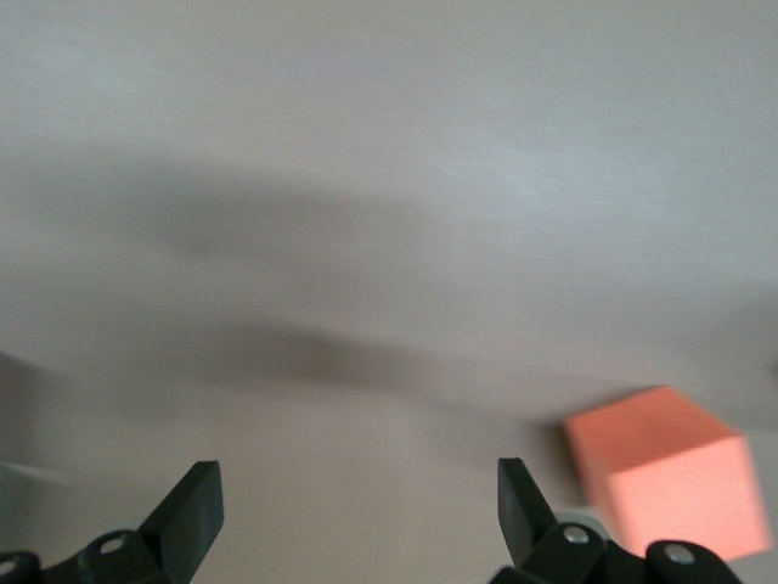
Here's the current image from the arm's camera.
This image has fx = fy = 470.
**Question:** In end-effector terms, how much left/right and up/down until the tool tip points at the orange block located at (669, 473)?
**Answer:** Pointing the fingers straight at the orange block located at (669, 473) calls for a shift of 13.7 cm right and 2.7 cm down.

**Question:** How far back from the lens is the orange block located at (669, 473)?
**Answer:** Seen from the camera, the orange block located at (669, 473) lies at a depth of 21.1 cm.

